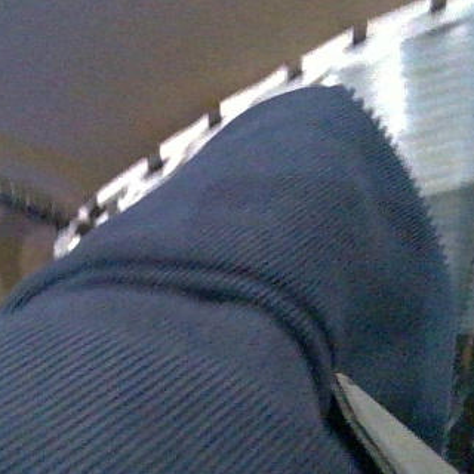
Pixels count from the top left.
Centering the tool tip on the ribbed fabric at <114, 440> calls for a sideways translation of 1.4 cm to the left.
